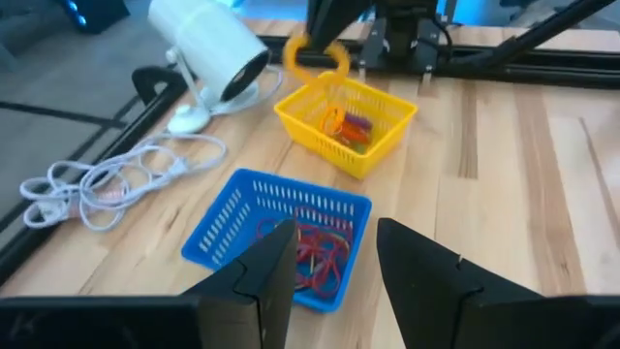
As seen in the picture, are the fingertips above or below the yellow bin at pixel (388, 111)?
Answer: below
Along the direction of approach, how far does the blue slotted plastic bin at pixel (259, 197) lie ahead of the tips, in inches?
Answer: 9.3in
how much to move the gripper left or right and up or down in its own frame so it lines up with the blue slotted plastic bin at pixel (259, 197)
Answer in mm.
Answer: left 72mm and down 90mm
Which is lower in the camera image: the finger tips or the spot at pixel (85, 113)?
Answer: the finger tips
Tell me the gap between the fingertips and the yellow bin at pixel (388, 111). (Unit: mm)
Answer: 337mm
